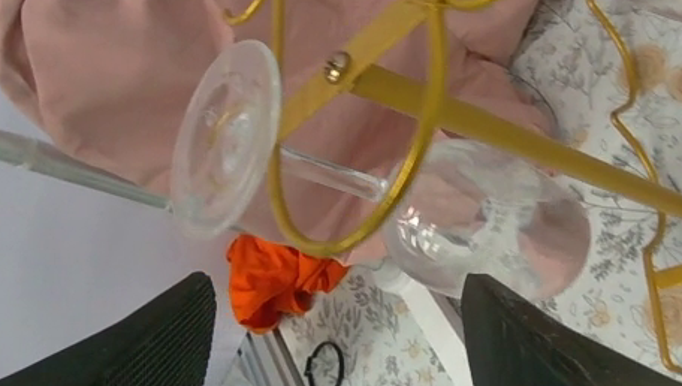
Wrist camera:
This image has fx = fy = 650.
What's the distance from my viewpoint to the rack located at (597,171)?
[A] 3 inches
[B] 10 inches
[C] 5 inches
B
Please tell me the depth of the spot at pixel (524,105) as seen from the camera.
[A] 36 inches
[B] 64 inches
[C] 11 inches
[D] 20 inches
D
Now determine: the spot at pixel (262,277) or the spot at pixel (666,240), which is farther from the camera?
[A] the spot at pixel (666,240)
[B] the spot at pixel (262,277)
B
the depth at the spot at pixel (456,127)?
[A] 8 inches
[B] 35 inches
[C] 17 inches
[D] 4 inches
A
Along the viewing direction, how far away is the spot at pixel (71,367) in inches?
3 inches.
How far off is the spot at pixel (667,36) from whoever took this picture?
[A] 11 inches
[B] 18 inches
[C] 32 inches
B
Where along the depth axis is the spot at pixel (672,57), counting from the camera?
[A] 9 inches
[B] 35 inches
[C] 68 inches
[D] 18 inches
D
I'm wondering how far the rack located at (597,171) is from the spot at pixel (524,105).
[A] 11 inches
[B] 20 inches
A
